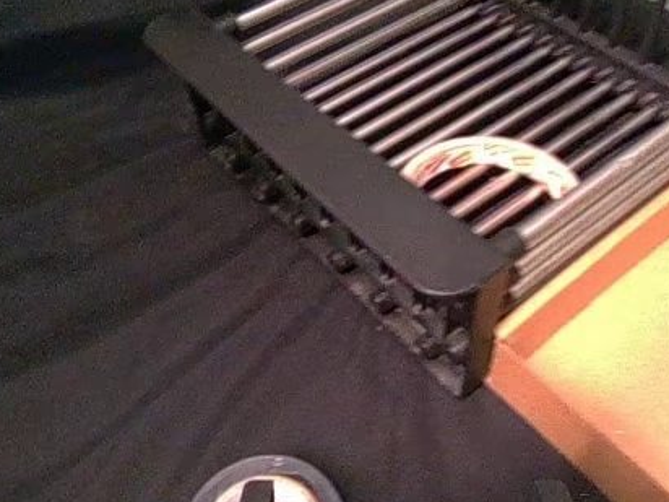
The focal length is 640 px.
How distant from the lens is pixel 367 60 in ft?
1.343

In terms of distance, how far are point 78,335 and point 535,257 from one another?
21.5cm

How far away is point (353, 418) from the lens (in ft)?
0.880

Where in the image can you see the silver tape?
[278,473]

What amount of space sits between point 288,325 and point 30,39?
33.0cm

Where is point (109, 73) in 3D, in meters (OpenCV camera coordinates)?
(-0.150, -0.118, 0.453)

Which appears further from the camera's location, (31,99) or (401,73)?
(31,99)

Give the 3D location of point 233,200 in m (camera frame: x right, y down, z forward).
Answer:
(-0.055, -0.027, 0.362)

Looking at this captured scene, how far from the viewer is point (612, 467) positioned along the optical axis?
0.720ft

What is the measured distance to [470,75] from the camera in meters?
0.393

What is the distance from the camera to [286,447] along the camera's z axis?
26.3 centimetres

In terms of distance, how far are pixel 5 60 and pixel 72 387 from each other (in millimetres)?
288

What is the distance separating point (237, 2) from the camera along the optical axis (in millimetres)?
498

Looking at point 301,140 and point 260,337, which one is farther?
point 260,337

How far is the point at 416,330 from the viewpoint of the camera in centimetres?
28.3

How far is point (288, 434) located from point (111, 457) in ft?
0.246

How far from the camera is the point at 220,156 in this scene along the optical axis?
381mm

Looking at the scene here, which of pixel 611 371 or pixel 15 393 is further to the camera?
pixel 15 393
